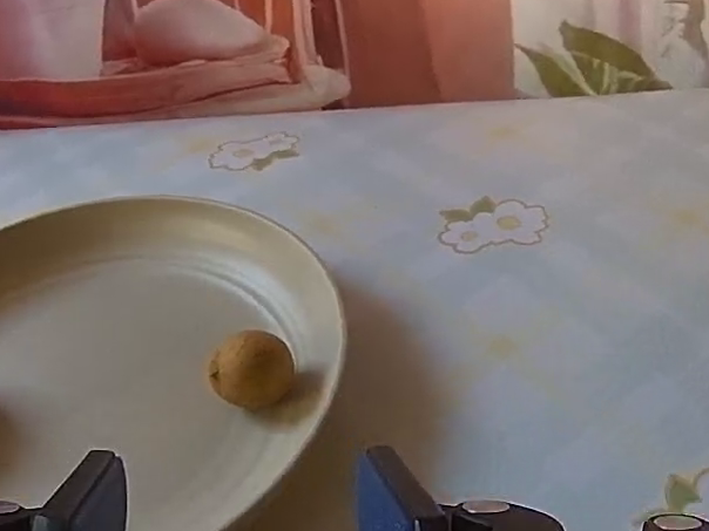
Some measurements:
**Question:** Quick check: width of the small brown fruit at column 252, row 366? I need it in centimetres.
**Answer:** Somewhere near 2.7 cm.

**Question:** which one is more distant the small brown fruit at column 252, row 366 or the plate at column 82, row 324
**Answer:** The plate sits farther back.

